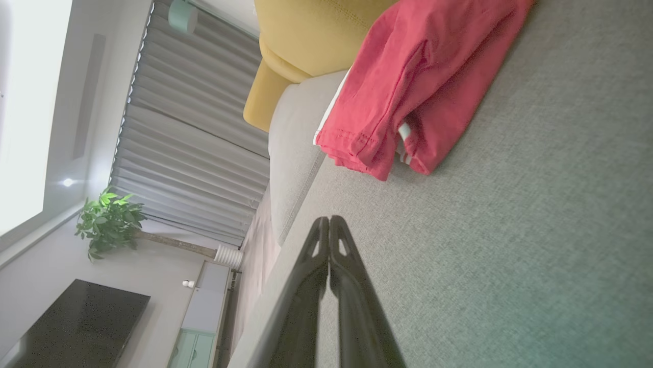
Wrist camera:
**Question:** Checking: how far is the plant @ (107,220) from my camera right now? (in centimetres) Roughly is fine. Write numbers in words.
**Answer:** Three hundred centimetres.

**Question:** Which is farther away in this picture, the garment @ (413,81) or the point at (103,307)?
**Answer:** The point at (103,307).

**Question:** How far back from the lens is the point at (403,238)? (in centimetres) Roughly is fine. Write numbers in words.
**Answer:** Nineteen centimetres.

**Question:** How far into the scene is the point at (543,88), counting from the camera? (in centimetres) Roughly is fine. Write numbers in words.
**Answer:** Fourteen centimetres.

**Question:** In this picture, how far from the camera is the point at (485,169)? (in centimetres) Roughly is fine. Write numbers in words.
**Answer:** Sixteen centimetres.

**Question:** I want to know how far the point at (429,132) is from the camera. (in centimetres) Roughly is fine. Write numbers in words.
**Answer:** Eighteen centimetres.

**Question:** Check which of the point at (295,124) and the point at (165,30) is farther from the camera.
**Answer:** The point at (165,30).

